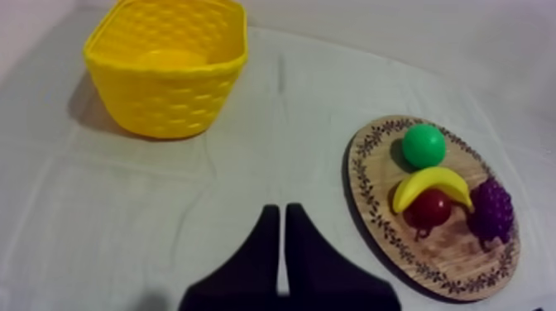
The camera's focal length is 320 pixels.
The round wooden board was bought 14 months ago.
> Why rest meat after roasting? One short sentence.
Resting helps the meat keep its juices when it is cut.
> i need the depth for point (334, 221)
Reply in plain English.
Seen from the camera, point (334, 221) lies at a depth of 14.5 inches.
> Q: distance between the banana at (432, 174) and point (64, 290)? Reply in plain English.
Measured in 3D, the distance from the banana at (432, 174) to point (64, 290) is 18.0 inches.
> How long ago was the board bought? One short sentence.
The board was bought 14 months ago.
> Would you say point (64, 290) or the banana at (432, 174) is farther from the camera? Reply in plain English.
Depth comparison of point (64, 290) and the banana at (432, 174): the farther is the banana at (432, 174).
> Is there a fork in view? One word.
No
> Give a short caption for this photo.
Toy fruit on a round board near a yellow basket
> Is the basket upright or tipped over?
Upright
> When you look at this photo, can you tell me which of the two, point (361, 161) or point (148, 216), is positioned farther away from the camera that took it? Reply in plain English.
Between point (361, 161) and point (148, 216), the more distant from the lens is point (361, 161).
